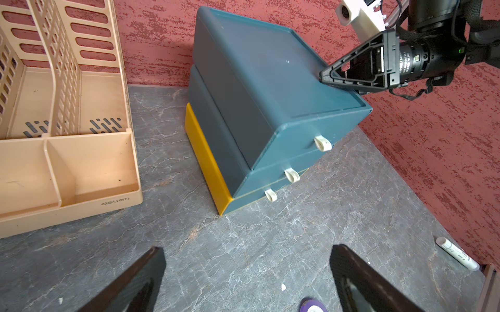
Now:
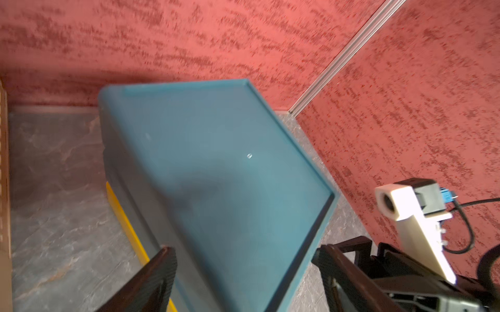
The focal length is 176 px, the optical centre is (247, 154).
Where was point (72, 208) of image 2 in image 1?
[167, 145]
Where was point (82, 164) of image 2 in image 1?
[171, 120]
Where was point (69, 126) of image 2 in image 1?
[160, 95]
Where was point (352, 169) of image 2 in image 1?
[404, 144]
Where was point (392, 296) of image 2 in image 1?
moved
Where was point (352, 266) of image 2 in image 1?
on the gripper
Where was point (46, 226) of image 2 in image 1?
[154, 153]
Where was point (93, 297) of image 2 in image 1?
[186, 201]
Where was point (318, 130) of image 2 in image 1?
hidden
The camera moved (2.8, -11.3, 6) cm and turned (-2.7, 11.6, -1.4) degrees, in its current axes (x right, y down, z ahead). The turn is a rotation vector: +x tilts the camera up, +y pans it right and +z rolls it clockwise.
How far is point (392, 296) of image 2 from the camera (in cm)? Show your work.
In image 1: it moved, so can't triangulate
Depth by eye ≈ 14.7 cm
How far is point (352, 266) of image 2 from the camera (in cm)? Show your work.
In image 1: it moves with the camera, so can't triangulate
Depth by eye ≈ 7.5 cm
